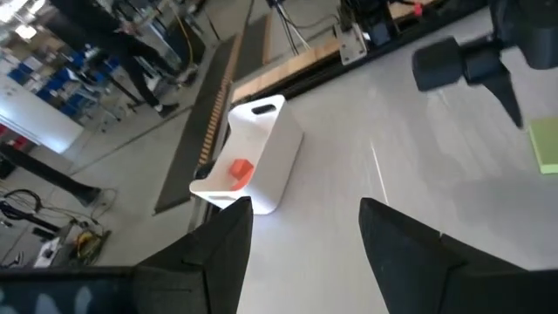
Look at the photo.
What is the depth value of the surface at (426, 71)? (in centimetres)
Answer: approx. 24.2 centimetres
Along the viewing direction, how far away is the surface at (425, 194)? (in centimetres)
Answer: approx. 32.9 centimetres
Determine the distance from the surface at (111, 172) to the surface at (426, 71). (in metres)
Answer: approx. 4.026 metres
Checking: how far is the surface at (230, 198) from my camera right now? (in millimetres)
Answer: approx. 434 millimetres
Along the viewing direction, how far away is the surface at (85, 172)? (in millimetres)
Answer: approx. 4040 millimetres
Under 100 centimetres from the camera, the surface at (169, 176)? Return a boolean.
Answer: false
